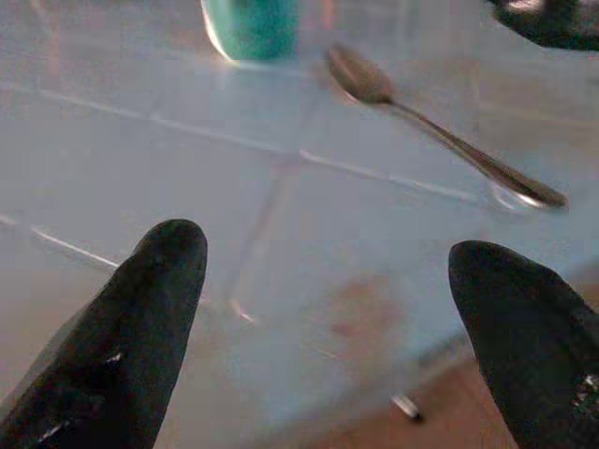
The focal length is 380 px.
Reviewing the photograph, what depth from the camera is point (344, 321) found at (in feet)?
0.449

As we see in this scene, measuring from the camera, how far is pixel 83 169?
0.210m

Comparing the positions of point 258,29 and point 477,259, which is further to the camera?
point 258,29

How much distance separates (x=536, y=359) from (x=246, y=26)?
28.6cm

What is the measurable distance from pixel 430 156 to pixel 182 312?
17.0cm

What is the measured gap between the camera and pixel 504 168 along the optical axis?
202 millimetres

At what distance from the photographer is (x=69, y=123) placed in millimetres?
252

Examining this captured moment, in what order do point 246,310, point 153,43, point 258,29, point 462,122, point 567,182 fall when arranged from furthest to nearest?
point 153,43, point 258,29, point 462,122, point 567,182, point 246,310

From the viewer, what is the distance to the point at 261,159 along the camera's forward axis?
213 mm

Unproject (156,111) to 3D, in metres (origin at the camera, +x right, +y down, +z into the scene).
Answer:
(-0.102, -0.075, 0.259)

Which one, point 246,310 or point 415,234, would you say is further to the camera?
point 415,234

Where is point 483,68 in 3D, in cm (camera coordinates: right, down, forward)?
(14.6, -12.4, 30.7)

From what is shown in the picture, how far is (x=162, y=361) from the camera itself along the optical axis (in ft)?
0.239

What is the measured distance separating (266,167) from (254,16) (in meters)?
0.141

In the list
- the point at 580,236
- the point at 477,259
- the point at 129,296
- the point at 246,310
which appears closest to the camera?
the point at 129,296

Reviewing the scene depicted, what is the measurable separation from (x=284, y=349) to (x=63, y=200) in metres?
0.141

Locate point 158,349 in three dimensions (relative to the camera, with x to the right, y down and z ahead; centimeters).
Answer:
(-2.8, 2.4, 7.1)

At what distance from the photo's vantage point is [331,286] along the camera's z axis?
14.8cm

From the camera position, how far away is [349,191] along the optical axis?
0.192m

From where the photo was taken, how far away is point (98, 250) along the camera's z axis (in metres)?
0.163

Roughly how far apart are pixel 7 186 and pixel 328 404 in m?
0.200

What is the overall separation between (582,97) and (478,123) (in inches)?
3.74

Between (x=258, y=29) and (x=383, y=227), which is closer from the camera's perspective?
(x=383, y=227)
